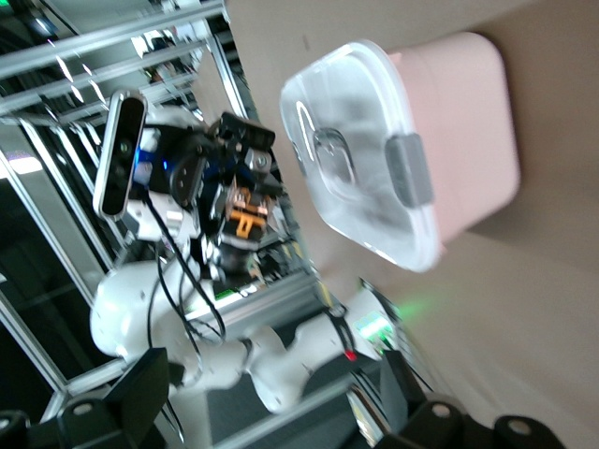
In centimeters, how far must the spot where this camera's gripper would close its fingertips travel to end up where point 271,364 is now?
83.0

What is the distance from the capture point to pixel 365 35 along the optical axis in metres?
0.558

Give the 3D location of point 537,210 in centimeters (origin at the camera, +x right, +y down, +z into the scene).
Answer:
(25.4, -1.7, 38.7)

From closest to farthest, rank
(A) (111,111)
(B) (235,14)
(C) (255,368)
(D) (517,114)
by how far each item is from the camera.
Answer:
(A) (111,111)
(D) (517,114)
(C) (255,368)
(B) (235,14)

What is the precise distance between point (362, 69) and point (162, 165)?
0.229m

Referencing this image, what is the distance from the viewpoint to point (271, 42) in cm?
97.3

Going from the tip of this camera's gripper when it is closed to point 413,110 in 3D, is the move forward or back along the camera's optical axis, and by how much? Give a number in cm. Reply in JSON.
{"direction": "forward", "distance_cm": 14.5}

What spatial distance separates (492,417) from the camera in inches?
25.99

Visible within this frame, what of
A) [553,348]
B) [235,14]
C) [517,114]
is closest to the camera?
[517,114]

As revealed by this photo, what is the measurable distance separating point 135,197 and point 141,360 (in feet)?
0.975

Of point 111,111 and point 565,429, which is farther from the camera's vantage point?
point 565,429

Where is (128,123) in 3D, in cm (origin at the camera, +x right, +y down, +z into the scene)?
(-16.8, -10.0, 34.8)

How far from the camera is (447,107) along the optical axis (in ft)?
1.083

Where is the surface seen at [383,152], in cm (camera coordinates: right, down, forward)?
(7.6, -6.8, 33.8)

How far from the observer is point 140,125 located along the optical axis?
0.356 metres

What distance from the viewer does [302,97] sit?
48.1cm

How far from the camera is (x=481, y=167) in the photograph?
35.8cm

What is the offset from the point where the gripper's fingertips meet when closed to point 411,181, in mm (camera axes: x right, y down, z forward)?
(107, -99, 153)

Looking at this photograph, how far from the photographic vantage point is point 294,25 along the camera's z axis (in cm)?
79.0

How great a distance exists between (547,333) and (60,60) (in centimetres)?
158.2

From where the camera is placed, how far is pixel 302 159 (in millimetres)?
583

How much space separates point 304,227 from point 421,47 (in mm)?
1212

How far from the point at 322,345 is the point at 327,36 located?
73.4 centimetres

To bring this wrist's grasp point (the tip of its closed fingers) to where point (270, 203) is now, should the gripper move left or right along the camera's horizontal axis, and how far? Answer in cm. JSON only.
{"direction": "left", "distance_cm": 2.4}

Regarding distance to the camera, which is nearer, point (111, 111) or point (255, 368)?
point (111, 111)

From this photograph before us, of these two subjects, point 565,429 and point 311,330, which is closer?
point 565,429

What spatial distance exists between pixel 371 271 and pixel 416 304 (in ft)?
0.693
